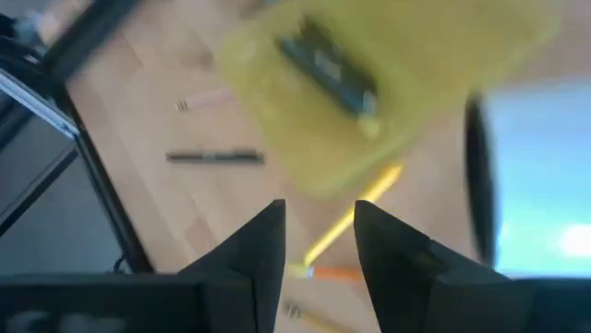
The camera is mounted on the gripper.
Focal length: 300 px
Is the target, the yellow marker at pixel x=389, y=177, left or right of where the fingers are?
Right.

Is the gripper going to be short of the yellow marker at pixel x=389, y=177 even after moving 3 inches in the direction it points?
Yes.

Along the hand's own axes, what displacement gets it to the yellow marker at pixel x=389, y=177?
3.2 inches to the right, 2.4 inches down and 7.1 inches forward.

